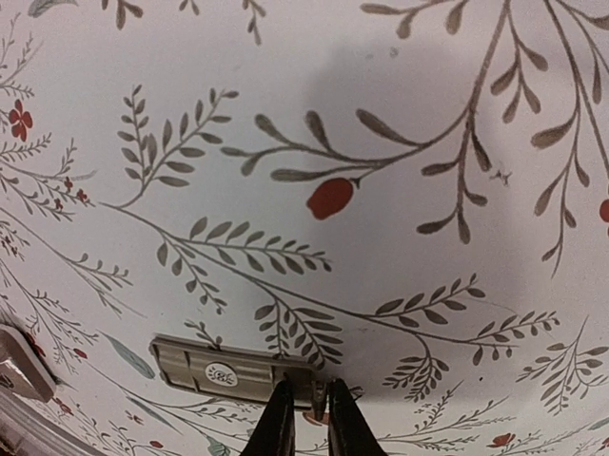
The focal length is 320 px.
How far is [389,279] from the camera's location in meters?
0.075

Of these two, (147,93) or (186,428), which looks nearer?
(147,93)

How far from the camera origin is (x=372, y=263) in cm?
7.4

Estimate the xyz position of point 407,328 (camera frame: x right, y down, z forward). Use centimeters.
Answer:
(2.7, 2.7, 8.0)

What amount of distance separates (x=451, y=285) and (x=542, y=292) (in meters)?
0.029

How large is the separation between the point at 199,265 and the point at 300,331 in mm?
32

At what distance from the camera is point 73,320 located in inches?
4.09

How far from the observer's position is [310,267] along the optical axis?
77mm

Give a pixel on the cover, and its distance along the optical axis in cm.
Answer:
(224, 369), 9.5 cm

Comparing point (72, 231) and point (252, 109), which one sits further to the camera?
point (72, 231)

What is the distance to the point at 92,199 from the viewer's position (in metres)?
0.079

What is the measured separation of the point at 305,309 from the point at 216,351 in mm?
35

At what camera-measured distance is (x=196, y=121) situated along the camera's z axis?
67 millimetres

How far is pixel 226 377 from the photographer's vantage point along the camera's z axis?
9.7 centimetres

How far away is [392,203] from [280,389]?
2.34 inches

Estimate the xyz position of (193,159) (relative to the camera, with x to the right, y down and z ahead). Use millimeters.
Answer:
(-26, -15, 70)

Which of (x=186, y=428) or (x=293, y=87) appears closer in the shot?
(x=293, y=87)

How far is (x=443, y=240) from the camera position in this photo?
0.227 feet
